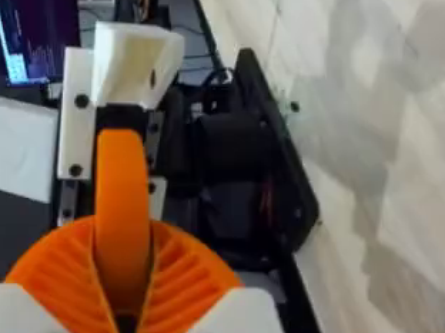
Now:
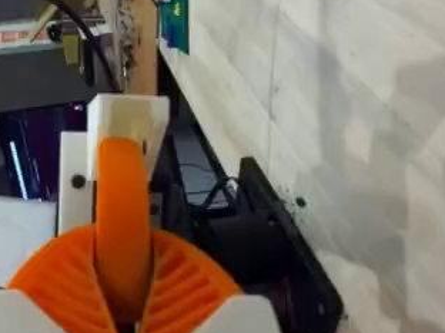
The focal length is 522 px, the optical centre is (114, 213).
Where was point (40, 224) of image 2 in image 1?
[40, 133]
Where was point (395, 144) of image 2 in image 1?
[401, 73]
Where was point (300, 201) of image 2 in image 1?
[294, 106]
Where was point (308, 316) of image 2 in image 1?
[285, 217]
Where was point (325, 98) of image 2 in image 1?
[339, 7]
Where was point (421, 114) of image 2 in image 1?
[433, 48]
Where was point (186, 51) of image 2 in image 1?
out of view
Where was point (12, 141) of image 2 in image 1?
out of view
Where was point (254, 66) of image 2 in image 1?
out of view
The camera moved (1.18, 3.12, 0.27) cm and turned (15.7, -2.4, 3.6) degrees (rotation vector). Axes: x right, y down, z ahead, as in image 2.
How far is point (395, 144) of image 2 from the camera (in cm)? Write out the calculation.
Match in image 1: (401, 73)
Lens distortion: small
With the camera's turn undone = (401, 73) rotated by (-15.7, 2.4, -3.6) degrees = (413, 200)
Disparity in y = 200 - 144 = 56 px
Pixels from centre = 200 - 213 = -13 px
Depth = (focal length × move down - pixels from centre × move ahead) / disparity = (522 × 3.12 - (-13) × 0.27) / 56 = (1628.64 - (-3.51)) / 56 = 1632.15 / 56 = 29.1 cm
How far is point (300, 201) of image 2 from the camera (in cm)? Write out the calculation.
Match in image 1: (294, 106)
Lens distortion: small
With the camera's turn undone = (294, 106) rotated by (-15.7, 2.4, -3.6) degrees = (312, 238)
Disparity in y = 238 - 201 = 37 px
Pixels from centre = 238 - 213 = 25 px
Depth = (focal length × move down - pixels from centre × move ahead) / disparity = (522 × 3.12 - 25 × 0.27) / 37 = (1628.64 - 6.75) / 37 = 1621.89 / 37 = 43.8 cm
